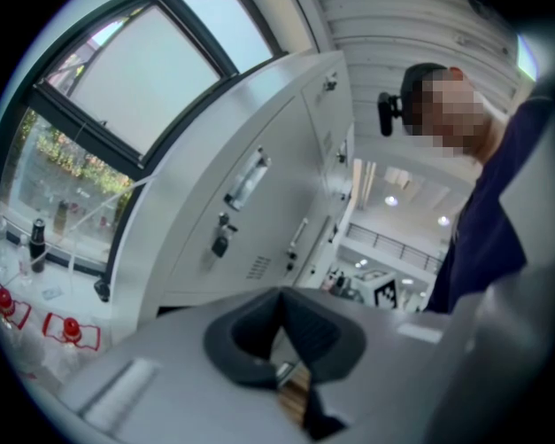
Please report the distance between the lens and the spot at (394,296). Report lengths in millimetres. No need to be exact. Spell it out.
One hundred forty-six millimetres.
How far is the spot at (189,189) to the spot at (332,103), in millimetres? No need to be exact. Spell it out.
Four hundred seventy millimetres.
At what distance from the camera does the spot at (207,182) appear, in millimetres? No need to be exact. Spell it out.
One hundred fifty-six millimetres.
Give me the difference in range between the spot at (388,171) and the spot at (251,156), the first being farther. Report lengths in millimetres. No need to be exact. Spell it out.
Three thousand four hundred eighty-four millimetres.
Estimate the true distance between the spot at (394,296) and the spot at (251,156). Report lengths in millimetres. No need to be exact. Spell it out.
Three hundred six millimetres.
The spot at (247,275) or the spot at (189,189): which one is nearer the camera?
The spot at (189,189).
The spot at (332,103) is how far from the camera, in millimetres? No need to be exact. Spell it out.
Three hundred twenty millimetres.
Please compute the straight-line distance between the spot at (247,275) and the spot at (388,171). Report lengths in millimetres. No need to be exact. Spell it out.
Five thousand four hundred ninety-seven millimetres.
